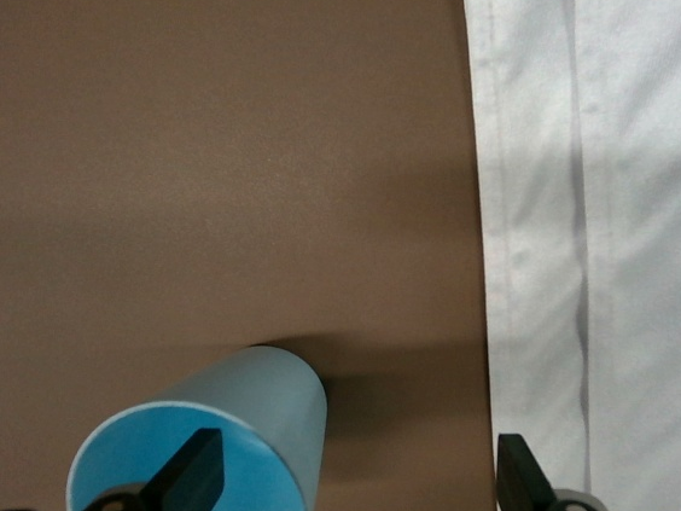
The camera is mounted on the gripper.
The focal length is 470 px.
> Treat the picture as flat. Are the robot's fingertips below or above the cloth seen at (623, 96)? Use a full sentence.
The robot's fingertips appear below the cloth seen at (623, 96) in the picture.
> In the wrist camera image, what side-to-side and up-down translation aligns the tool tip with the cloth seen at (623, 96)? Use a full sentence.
For a straight-on approach to the cloth, shift the end effector 0.105m to the right and 0.133m up.
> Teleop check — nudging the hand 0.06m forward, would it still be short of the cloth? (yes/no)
no
